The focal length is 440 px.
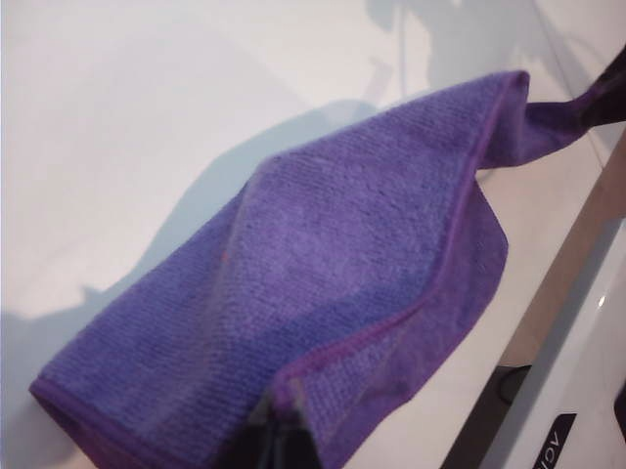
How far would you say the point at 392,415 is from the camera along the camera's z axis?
0.29 meters

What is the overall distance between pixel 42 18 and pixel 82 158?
0.201 feet

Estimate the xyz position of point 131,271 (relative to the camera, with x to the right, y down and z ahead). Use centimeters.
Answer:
(-8.7, 1.6, 20.4)

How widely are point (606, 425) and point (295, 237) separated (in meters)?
0.42

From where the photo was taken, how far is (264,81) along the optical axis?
0.25 metres

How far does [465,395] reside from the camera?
0.33 meters

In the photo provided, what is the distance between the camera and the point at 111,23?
20.4cm

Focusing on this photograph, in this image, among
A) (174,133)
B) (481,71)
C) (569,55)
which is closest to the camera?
(174,133)

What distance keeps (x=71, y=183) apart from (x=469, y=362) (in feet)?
0.95

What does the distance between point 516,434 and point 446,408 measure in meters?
0.11

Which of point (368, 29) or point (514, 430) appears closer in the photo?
point (368, 29)

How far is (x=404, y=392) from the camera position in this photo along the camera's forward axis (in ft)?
0.94

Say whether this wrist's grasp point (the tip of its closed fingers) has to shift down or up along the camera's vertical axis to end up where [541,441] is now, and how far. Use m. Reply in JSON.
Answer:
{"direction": "down", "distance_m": 0.142}

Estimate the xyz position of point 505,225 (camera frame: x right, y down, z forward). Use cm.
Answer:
(15.4, -0.9, 37.4)

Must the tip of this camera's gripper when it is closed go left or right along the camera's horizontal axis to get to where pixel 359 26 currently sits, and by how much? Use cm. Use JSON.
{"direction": "right", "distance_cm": 3.4}

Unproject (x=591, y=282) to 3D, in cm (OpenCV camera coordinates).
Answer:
(28.4, 5.0, 47.0)

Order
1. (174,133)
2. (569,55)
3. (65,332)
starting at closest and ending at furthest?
(65,332) → (174,133) → (569,55)

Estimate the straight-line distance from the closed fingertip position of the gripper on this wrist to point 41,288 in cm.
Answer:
13.9

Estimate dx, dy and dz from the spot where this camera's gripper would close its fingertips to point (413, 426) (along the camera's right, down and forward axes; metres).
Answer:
(0.071, 0.090, 0.204)

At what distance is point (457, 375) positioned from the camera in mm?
328

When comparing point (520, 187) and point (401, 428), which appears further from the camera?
point (520, 187)

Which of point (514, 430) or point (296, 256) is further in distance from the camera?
point (514, 430)

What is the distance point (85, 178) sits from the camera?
19.5cm

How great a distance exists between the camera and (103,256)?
197mm

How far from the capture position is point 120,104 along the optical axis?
205mm

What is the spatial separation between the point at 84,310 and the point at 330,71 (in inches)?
7.54

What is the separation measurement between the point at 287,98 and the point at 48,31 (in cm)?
11.8
